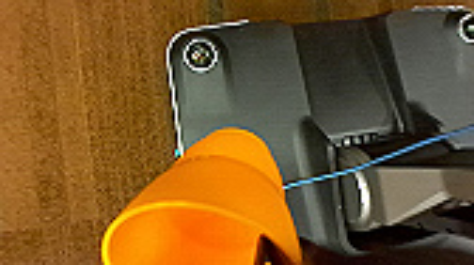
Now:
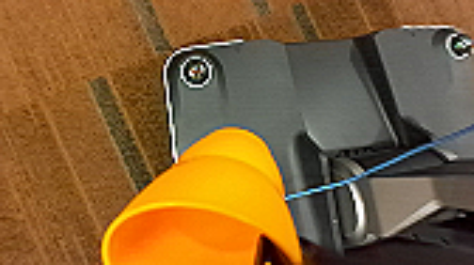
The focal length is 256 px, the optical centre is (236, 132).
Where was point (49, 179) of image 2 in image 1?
[57, 69]
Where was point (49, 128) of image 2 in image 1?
[74, 21]
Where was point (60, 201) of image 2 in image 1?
[60, 94]
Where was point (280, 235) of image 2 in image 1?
on the gripper
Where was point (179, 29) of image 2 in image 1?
out of view
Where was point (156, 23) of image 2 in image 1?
out of view
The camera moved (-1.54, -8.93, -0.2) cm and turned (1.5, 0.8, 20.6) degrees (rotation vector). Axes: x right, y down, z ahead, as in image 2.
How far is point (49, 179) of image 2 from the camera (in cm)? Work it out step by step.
Same point in image 1: (57, 69)
Lens distortion: small
With the camera's turn undone = (57, 69) rotated by (-1.5, -0.8, -20.6) degrees = (43, 143)
Disparity in y = 143 - 179 = -36 px
Pixels from centre = 143 - 132 = 11 px
Depth = (focal length * move down - pixels from centre * move ahead) / disparity = (256 * (-8.93) - 11 * (-0.2)) / (-36) = (-2286.08 - (-2.2)) / (-36) = -2283.88 / (-36) = 63.4 cm
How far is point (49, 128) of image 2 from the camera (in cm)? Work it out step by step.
Same point in image 1: (74, 21)
Lens distortion: small
With the camera's turn undone = (74, 21) rotated by (-1.5, -0.8, -20.6) degrees = (43, 92)
Disparity in y = 92 - 128 = -36 px
Pixels from centre = 92 - 132 = -40 px
Depth = (focal length * move down - pixels from centre * move ahead) / disparity = (256 * (-8.93) - (-40) * (-0.2)) / (-36) = (-2286.08 - 8) / (-36) = -2294.08 / (-36) = 63.7 cm
